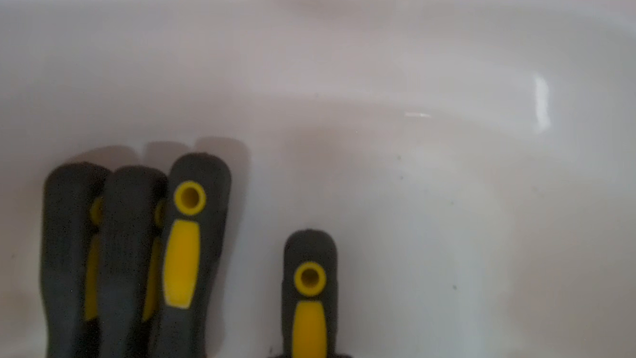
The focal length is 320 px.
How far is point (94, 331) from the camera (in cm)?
9.5
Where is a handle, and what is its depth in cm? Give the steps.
Location: (201, 176)
Opposite edges: (162, 269), (214, 276)
Span in the image = √((214 - 162)² + (276 - 269)²) = 52 px
True span ≈ 1.4 cm
Distance = focal length · true span / span in the image = 320 · 1.4 / 52 = 8.6 cm
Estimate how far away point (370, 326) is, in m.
0.10
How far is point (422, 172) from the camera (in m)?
0.10
